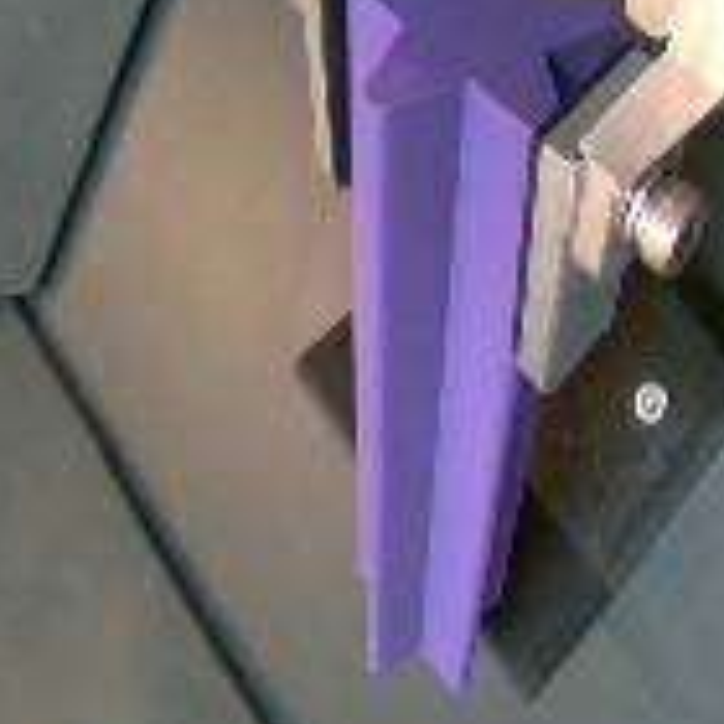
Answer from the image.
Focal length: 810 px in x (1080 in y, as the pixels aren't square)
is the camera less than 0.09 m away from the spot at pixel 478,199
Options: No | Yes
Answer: No
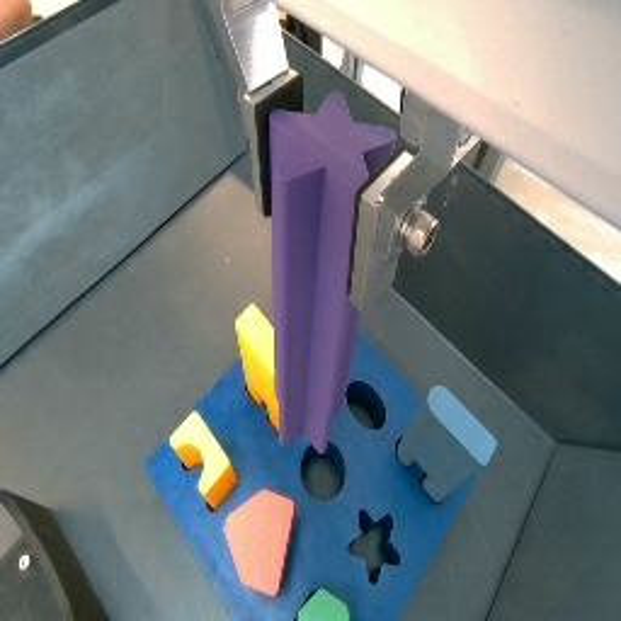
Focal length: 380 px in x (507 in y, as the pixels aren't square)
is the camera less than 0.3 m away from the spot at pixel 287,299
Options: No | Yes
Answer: Yes
